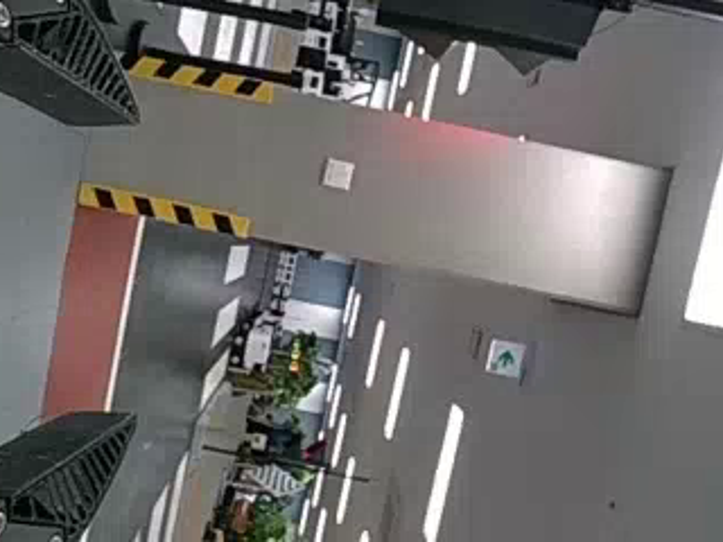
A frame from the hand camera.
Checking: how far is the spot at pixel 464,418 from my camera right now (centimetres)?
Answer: 395.0 centimetres
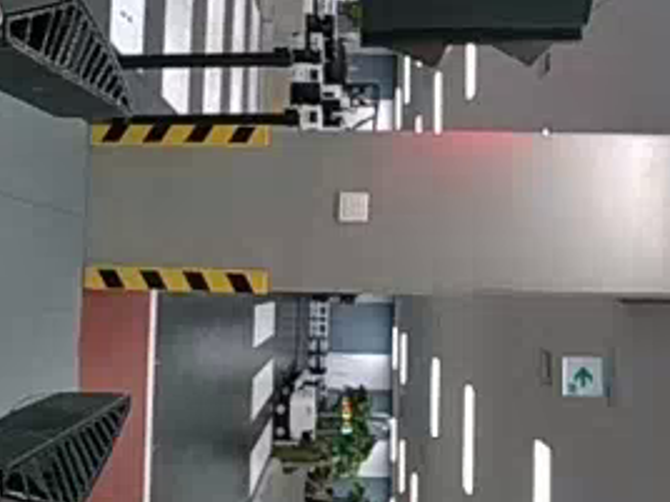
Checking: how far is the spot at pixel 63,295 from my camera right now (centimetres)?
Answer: 204.2 centimetres
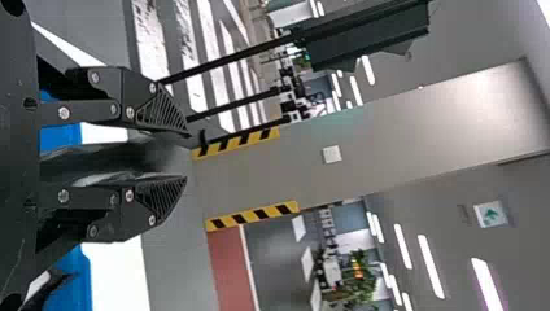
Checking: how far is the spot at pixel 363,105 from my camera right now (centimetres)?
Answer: 215.7 centimetres
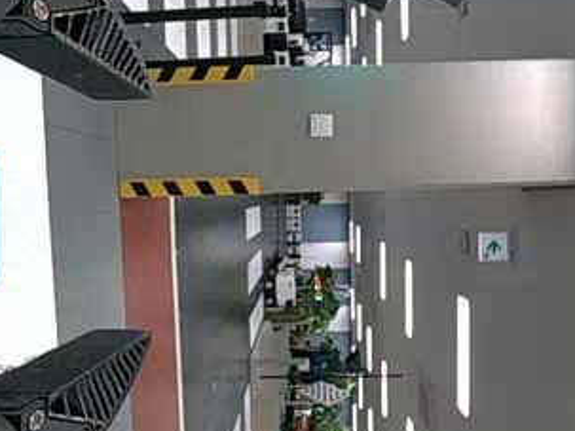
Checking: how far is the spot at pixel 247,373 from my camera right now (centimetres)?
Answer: 524.8 centimetres
